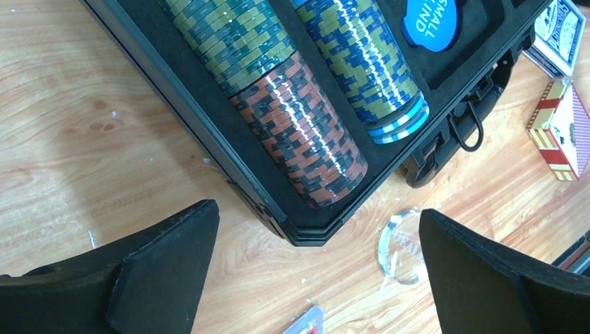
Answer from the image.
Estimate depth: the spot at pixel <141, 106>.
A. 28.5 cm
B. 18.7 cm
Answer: B
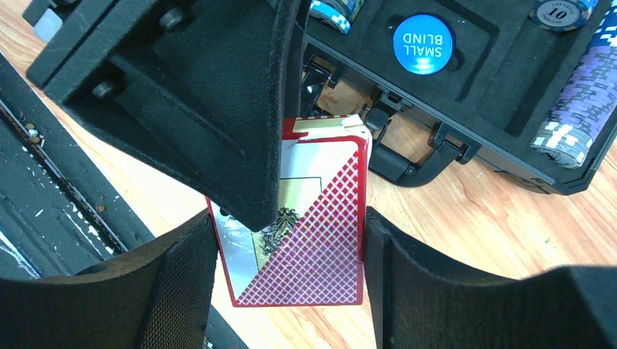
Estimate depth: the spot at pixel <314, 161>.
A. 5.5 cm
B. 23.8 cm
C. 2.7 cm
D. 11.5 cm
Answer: D
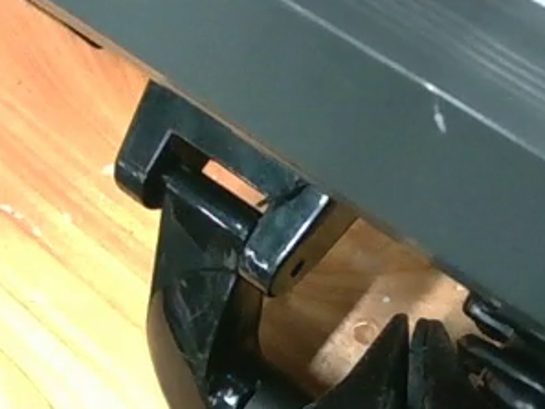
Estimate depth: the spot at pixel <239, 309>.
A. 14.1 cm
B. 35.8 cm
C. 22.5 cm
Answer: A
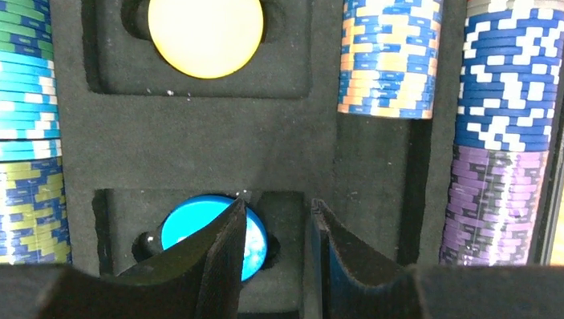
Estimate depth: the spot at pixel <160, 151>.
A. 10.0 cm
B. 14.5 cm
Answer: B
